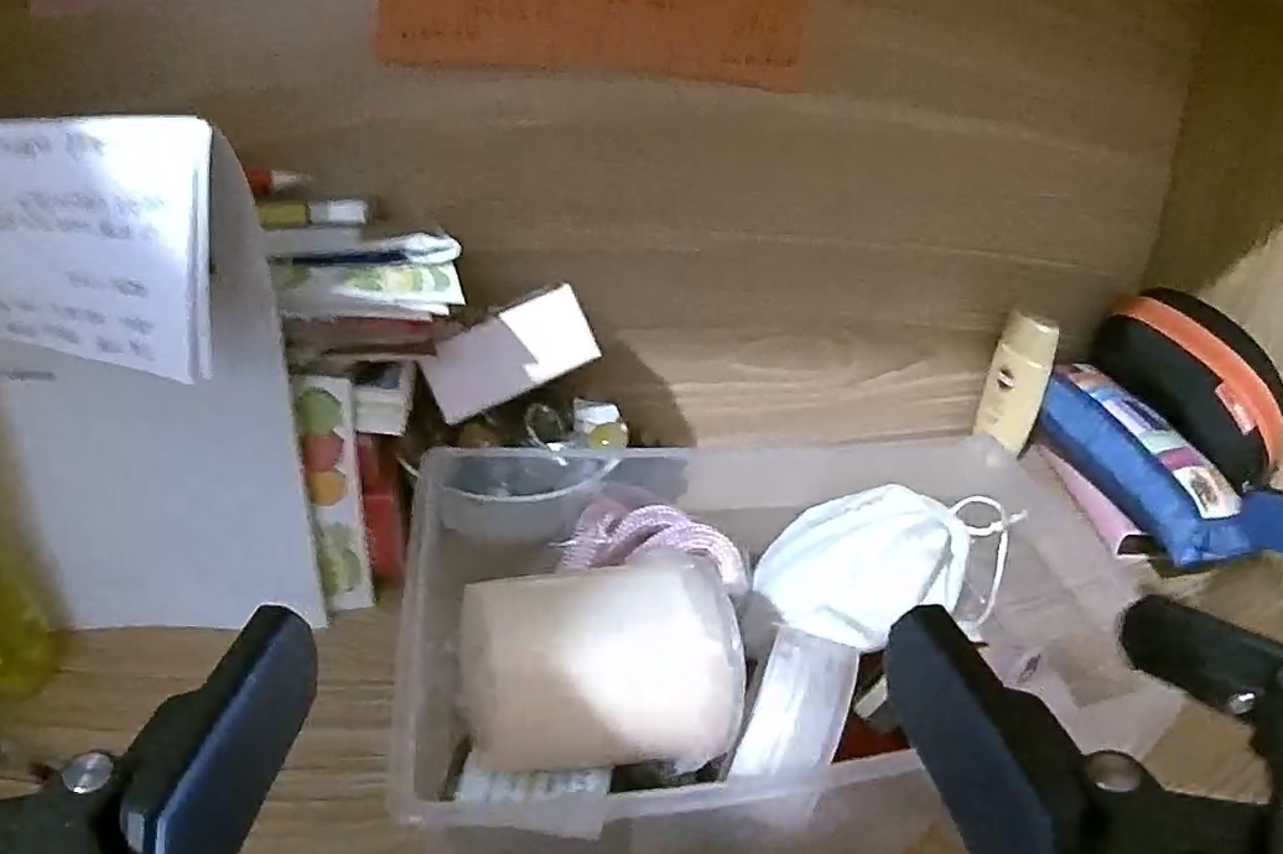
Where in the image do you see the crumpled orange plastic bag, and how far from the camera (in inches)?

I can't find the crumpled orange plastic bag in this picture.

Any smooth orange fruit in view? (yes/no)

no

Give the pixel coordinates of a white face mask.

865,565

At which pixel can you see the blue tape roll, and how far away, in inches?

I don't see a blue tape roll.

Find a pale roll and give the pixel.

604,676

